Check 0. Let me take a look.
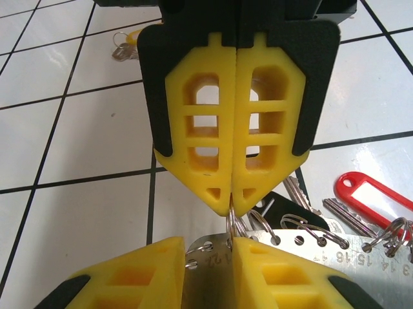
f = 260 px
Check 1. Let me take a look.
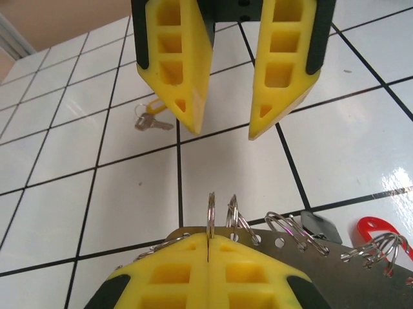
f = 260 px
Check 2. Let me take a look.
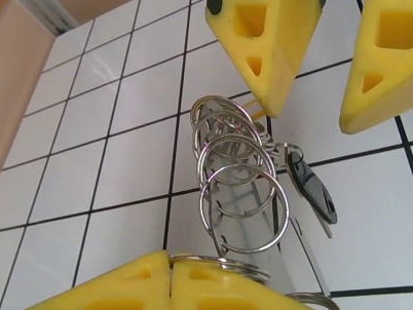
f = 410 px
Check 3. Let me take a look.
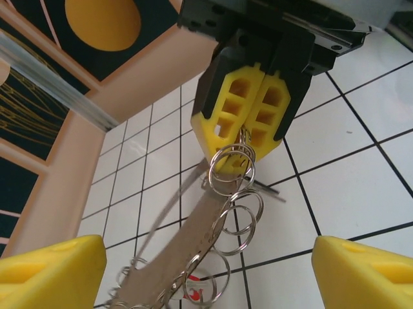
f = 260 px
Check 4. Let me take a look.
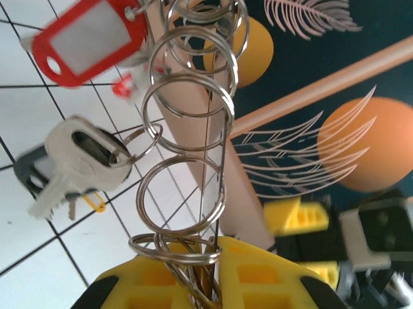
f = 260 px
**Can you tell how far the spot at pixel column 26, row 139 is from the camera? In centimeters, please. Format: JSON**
{"answer_cm": 32.6}

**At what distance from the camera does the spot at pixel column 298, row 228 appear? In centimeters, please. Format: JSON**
{"answer_cm": 21.1}

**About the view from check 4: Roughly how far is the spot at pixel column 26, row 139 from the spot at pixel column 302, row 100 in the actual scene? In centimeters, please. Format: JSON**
{"answer_cm": 57.1}

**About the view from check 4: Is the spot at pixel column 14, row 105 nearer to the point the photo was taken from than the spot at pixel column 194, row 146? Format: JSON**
{"answer": true}

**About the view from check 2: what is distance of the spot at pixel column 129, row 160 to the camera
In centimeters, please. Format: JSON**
{"answer_cm": 44.1}

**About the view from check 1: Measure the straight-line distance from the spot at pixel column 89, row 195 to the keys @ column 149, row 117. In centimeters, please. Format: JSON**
{"answer_cm": 11.1}

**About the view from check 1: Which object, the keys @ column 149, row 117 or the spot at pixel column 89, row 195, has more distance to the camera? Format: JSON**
{"answer": "keys @ column 149, row 117"}

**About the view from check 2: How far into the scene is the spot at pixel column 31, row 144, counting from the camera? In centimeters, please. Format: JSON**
{"answer_cm": 55.9}

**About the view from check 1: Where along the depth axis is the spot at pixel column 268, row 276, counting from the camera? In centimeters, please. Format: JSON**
{"answer_cm": 6.5}

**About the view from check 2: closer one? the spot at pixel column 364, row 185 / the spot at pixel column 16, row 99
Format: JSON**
{"answer": "spot at pixel column 364, row 185"}

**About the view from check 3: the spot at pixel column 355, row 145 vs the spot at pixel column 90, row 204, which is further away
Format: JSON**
{"answer": "spot at pixel column 90, row 204"}

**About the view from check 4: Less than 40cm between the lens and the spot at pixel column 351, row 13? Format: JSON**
{"answer": false}

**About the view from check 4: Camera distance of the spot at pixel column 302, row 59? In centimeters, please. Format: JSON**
{"answer_cm": 60.3}

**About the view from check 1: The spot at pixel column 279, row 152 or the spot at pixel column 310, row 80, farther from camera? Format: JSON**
{"answer": "spot at pixel column 279, row 152"}

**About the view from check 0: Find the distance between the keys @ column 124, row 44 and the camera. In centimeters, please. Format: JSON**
{"answer_cm": 27.9}

